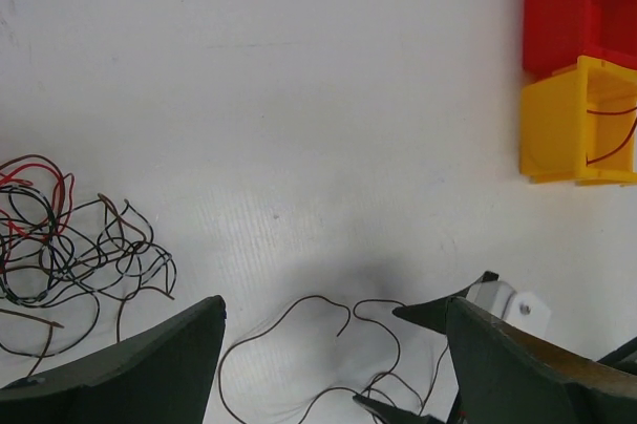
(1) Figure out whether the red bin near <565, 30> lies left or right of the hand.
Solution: right
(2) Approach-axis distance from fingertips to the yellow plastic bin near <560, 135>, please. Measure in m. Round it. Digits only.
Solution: 0.29
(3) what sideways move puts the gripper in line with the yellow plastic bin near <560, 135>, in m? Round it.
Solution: right by 0.23
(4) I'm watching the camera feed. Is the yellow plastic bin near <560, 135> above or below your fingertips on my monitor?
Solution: above
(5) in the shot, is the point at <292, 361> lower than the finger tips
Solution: yes
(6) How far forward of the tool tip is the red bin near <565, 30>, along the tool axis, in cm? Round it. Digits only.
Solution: 36
